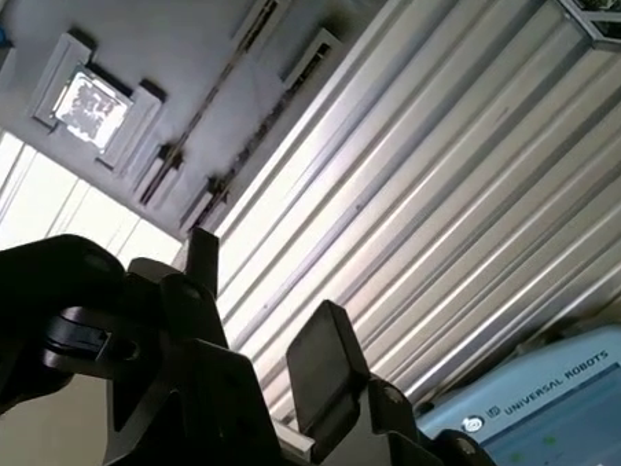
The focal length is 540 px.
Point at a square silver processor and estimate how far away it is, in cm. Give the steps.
Pixel: (91, 106)
Opposite edges: (64, 91), (119, 128)
Size in the image = √((119 − 64)² + (128 − 91)²) = 66 px
Physical size ≈ 3.7 cm
Distance from the camera = focal length × physical size / size in the image = 540 × 3.7 / 66 = 30.3 cm
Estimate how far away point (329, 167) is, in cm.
35.2
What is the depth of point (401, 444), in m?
0.099
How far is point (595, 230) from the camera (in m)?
0.371
